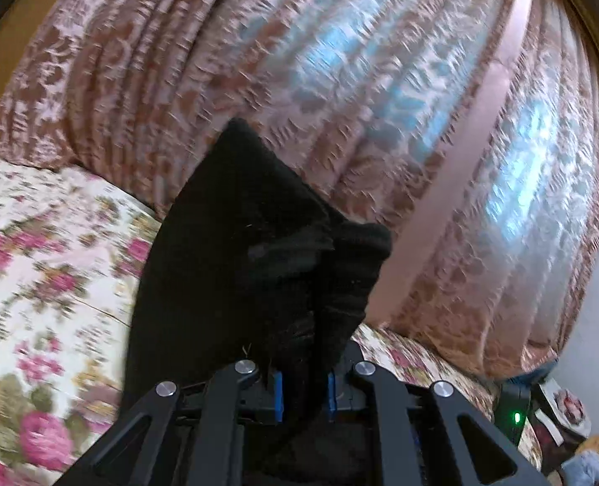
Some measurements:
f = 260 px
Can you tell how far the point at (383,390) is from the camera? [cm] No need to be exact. 6 cm
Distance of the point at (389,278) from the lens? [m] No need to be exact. 0.56 m
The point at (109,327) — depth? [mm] 224 mm
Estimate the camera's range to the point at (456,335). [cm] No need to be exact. 62 cm
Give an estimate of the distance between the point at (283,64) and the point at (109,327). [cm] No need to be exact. 48 cm
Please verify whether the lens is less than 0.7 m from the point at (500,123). yes
